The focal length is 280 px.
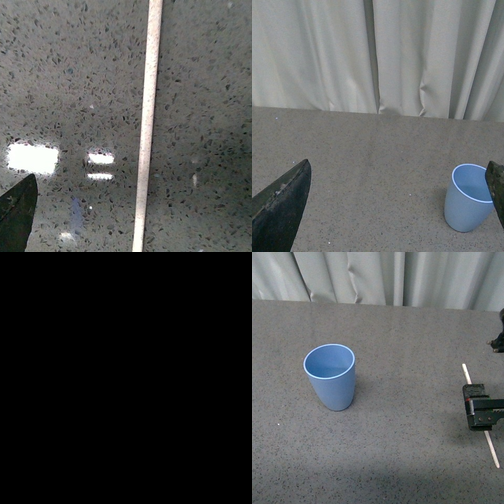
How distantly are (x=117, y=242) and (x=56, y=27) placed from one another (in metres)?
0.118

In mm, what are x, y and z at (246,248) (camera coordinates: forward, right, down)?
(148, 64, 65)

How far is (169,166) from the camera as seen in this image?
14.4cm

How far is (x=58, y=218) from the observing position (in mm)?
148

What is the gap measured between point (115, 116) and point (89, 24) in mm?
49

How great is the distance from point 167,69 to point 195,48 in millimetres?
18

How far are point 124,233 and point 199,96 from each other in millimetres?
83

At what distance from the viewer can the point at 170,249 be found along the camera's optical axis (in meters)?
0.149

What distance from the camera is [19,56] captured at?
0.140 m

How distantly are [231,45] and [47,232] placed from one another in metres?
0.138

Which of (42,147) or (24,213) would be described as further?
(42,147)

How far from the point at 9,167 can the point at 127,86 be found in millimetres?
75

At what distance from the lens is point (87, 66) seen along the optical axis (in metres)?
0.140

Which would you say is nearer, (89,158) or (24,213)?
(24,213)

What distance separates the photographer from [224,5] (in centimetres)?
13.6

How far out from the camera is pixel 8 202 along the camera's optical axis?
0.081 meters

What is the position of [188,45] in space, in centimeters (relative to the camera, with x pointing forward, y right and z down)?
(13.8, 3.1, -4.1)

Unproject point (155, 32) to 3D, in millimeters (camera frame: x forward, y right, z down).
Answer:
(136, 15, -47)

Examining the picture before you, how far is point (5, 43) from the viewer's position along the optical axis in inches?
5.48

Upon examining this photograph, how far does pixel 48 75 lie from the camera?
5.53 inches

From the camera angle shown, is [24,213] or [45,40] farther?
[45,40]
